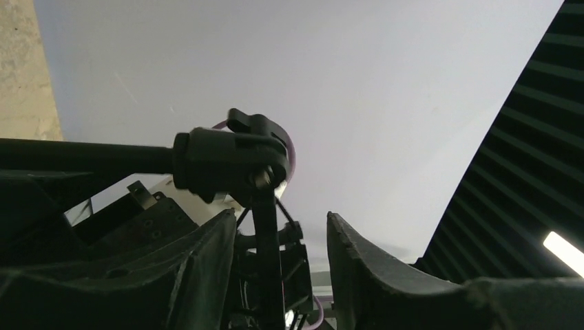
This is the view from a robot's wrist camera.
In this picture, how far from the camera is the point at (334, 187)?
Close to 71.1 centimetres.
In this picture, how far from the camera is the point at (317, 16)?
Close to 51.1 centimetres.
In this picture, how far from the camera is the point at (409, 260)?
Close to 92.0 centimetres.
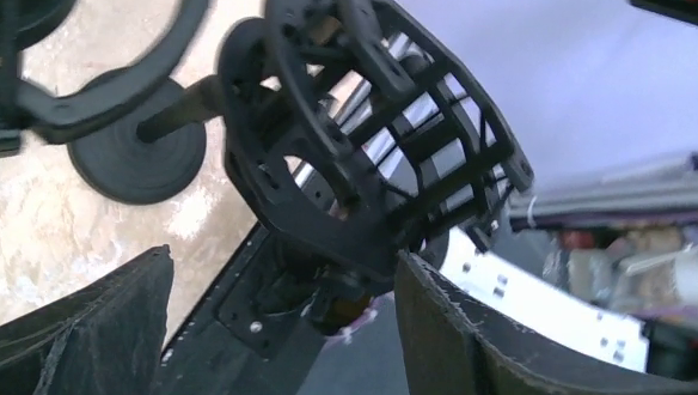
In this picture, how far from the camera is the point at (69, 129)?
Close to 7.7 centimetres.
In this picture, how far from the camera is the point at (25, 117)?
Close to 7.3 centimetres.
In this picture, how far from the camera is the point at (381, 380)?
Close to 53.8 centimetres.
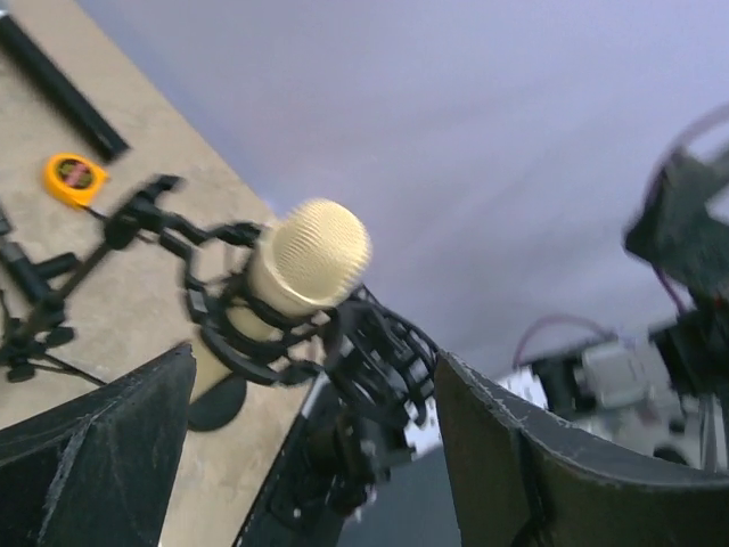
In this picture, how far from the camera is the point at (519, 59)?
Close to 57.4 centimetres.
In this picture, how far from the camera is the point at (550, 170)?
Close to 64.7 centimetres.
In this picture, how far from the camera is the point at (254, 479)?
Close to 56.5 centimetres.
